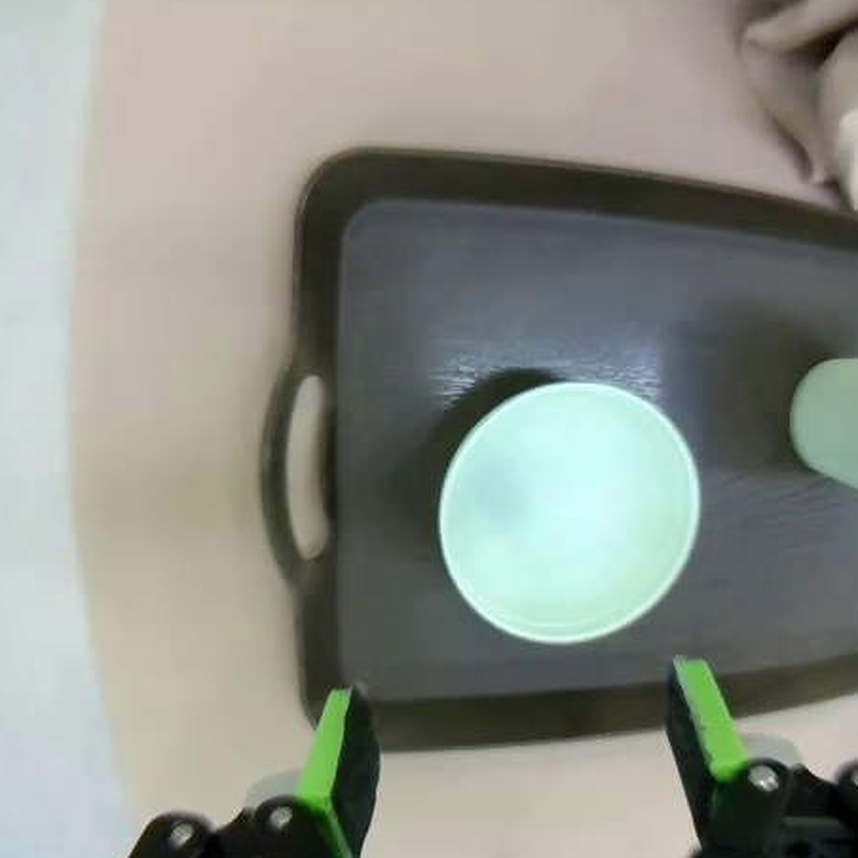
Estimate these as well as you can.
The width across the pale green bowl works out to 12.4 centimetres.
